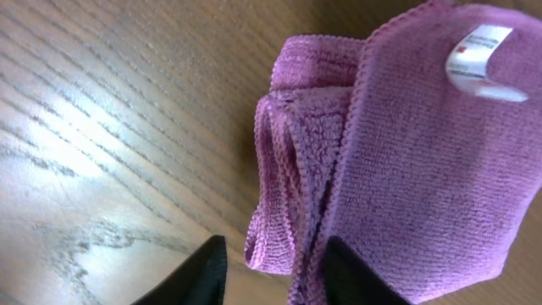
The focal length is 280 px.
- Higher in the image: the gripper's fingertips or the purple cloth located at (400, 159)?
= the purple cloth located at (400, 159)
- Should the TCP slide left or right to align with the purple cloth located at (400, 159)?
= right
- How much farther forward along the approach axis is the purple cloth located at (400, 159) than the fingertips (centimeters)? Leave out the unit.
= 2.4
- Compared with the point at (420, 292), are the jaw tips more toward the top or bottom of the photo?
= top
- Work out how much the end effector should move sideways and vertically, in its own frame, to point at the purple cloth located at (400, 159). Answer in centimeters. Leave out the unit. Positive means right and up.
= [5.0, 2.3]
